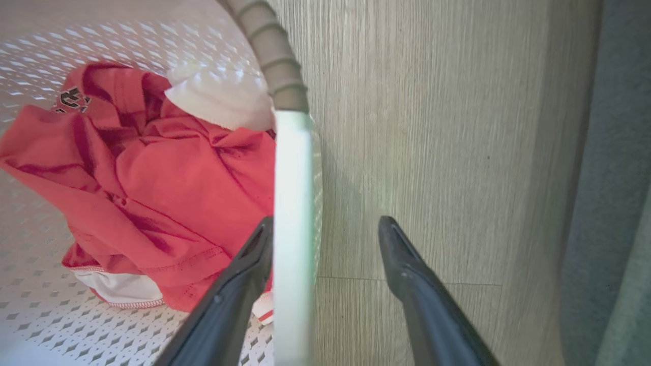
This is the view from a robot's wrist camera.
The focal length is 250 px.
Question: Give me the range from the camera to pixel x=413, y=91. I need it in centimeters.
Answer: ~21.2 centimeters

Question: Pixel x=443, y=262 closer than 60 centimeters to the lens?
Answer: yep

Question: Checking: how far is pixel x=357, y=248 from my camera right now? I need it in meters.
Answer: ~0.243 meters

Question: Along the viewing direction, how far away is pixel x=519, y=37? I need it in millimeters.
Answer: ~192 millimeters

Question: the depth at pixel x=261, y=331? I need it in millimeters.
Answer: ~208 millimeters

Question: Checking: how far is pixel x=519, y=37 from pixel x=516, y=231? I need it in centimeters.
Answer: ~16.0 centimeters

